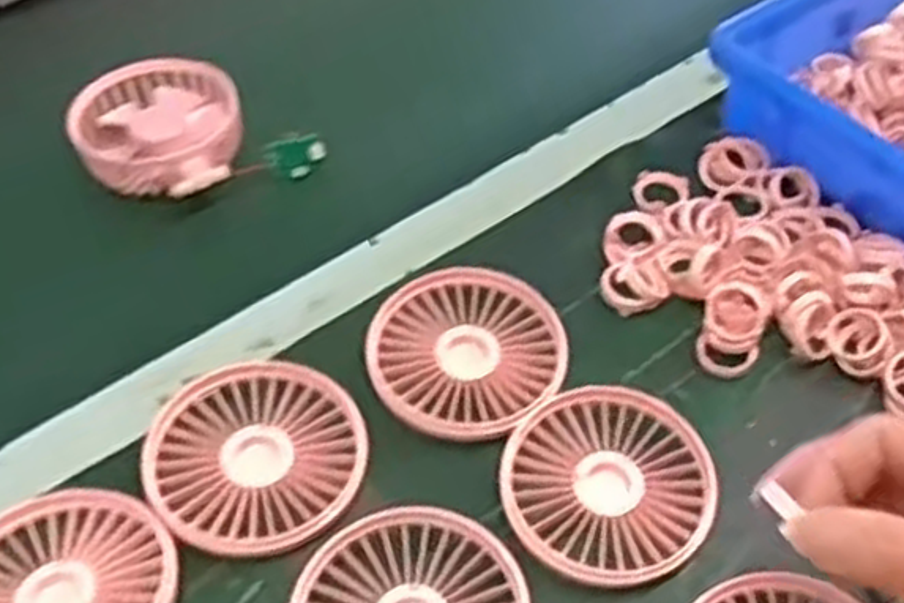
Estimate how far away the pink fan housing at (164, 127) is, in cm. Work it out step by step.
Edge pixels: (64, 127), (243, 127)
Actual size: about 10.0 cm
Size in the image = 243 - 64 = 179 px
Focal length: about 1110 px
Depth = focal length * actual size / size in the image = 1110 * 10.0 / 179 = 62.0 cm
